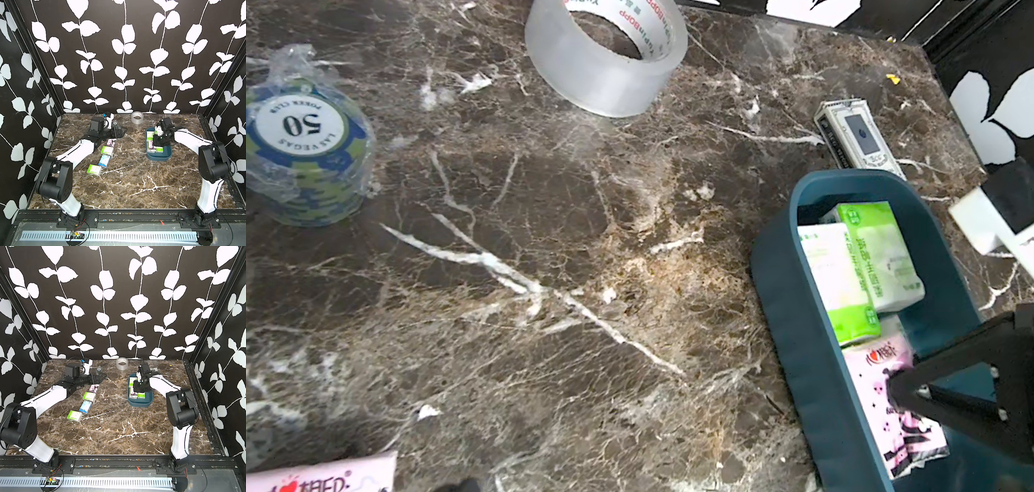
> Tell me how far into the scene the point at x=653, y=82 sits, measured from the camera. (Unit: centimetres) A rough figure will do.
34 cm
> Tell me how far into the scene the white gadget seen at x=859, y=132 sits, measured from the camera. (Unit: centimetres) A rough figure will do.
45 cm
> Tell me how far into the scene the point at x=752, y=102 sits, measured from the camera. (Unit: centimetres) A rough figure will do.
43 cm
> Tell me how far into the scene the point at x=498, y=153 sits, measured from the camera. (Unit: centimetres) A rough figure will do.
31 cm
> Tell me how far into the scene the point at x=1006, y=187 sits, measured from the camera. (Unit: centimetres) A rough figure will do.
23 cm
